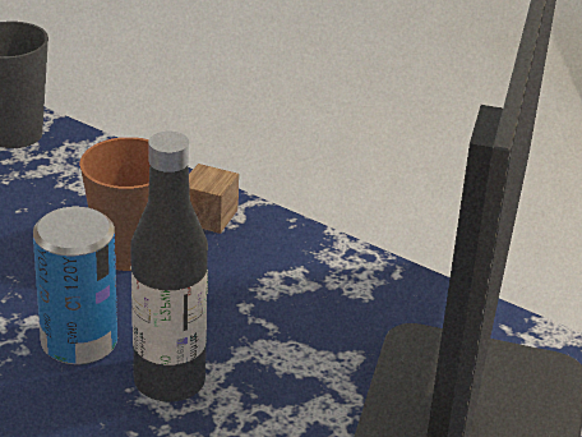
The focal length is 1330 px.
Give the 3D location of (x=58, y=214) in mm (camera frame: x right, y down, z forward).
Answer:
(-191, -4, 1081)

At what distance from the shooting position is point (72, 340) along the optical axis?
109.3 centimetres

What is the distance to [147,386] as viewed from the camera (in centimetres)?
108.0

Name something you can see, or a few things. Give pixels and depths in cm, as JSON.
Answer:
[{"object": "monitor", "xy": [517, 380], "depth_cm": 111.4}, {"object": "cup", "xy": [12, 81], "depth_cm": 133.0}, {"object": "cube", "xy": [213, 196], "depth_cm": 125.7}]

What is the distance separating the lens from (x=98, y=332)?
1098 mm

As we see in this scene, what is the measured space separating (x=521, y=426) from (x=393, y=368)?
0.115 meters

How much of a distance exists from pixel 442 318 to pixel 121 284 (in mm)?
290

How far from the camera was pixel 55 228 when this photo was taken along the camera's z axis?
1065mm

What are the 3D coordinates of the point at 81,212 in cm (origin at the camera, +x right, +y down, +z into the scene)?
(-17.3, -0.5, 108.4)

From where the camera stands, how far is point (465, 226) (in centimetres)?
93.7

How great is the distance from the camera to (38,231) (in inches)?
41.71

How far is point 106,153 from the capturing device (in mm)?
1222

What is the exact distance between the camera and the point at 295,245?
1269mm
